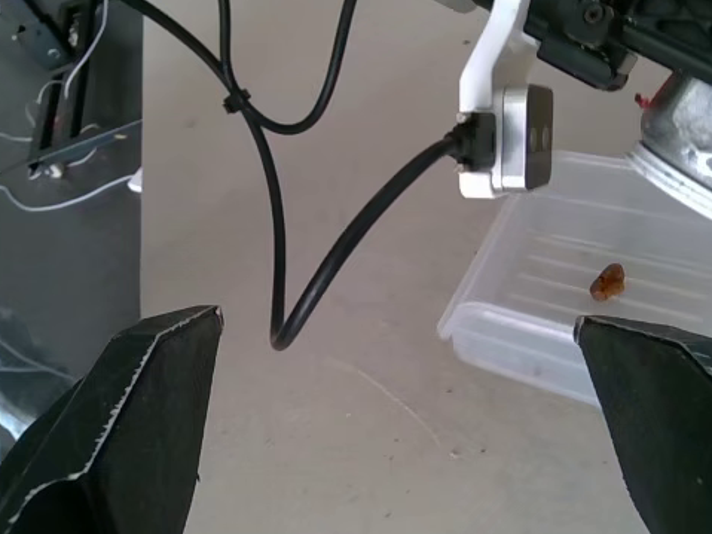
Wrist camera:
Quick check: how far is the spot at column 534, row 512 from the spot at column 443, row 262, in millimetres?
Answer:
122 mm
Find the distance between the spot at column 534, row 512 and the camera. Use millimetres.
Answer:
219 mm
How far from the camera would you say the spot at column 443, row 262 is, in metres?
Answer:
0.294 m
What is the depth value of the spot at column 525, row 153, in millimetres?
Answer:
181 mm
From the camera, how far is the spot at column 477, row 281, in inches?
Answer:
11.0 in
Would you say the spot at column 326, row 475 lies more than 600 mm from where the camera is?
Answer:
nope
